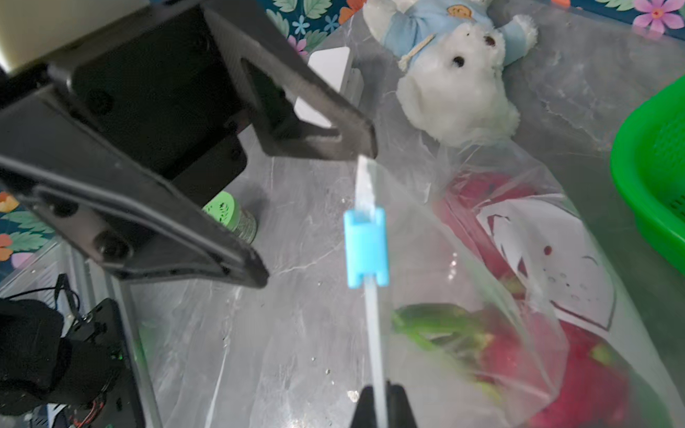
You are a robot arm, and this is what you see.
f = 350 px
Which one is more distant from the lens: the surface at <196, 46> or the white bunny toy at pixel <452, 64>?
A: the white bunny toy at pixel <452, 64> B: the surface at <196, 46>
A

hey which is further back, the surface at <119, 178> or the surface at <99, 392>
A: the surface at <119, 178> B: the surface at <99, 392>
B

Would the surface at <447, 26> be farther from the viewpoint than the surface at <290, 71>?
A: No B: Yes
B

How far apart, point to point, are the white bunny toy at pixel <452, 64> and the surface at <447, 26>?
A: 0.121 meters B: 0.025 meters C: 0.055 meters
C

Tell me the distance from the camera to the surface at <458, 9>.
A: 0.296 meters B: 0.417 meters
B

